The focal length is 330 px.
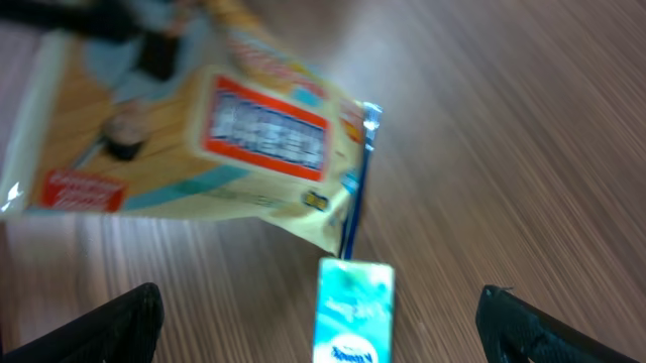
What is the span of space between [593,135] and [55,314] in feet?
1.586

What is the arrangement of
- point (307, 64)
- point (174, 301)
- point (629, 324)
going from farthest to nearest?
point (307, 64)
point (174, 301)
point (629, 324)

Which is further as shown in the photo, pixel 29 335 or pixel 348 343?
pixel 29 335

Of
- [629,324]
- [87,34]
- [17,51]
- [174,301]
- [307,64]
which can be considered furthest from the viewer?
[17,51]

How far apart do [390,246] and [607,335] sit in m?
0.154

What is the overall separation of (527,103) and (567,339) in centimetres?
25.5

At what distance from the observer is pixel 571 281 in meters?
0.232

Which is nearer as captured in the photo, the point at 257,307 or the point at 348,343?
the point at 348,343

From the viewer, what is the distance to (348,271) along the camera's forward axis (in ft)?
0.776

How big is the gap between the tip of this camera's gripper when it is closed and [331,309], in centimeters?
14.7

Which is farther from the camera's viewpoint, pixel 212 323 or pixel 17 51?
pixel 17 51

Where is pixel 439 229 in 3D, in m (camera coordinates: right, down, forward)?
(0.094, 0.038, 0.256)

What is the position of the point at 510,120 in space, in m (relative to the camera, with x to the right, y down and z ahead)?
(0.156, -0.050, 0.266)

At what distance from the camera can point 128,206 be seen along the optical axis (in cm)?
13.7

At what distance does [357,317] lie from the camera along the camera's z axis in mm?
227

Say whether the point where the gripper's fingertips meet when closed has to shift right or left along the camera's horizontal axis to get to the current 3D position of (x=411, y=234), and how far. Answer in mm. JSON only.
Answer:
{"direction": "right", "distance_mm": 72}

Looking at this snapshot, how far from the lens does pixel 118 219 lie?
308 millimetres

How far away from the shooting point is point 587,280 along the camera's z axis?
0.755 ft

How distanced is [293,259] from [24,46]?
0.412 m

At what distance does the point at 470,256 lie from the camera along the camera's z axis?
9.73 inches

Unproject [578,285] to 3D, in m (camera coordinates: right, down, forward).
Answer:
(0.184, 0.075, 0.230)

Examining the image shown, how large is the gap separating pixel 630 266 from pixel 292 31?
33.5 cm

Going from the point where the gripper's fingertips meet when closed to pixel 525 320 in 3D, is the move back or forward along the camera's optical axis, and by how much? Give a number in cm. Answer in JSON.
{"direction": "back", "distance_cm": 2.1}

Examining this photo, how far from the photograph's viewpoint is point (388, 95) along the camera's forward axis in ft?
0.951

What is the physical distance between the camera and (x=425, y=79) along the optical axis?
28.7 cm

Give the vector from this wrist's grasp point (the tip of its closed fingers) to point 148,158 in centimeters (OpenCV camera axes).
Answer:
(-7.1, -4.4, 4.1)

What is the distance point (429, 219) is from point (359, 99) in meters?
0.120
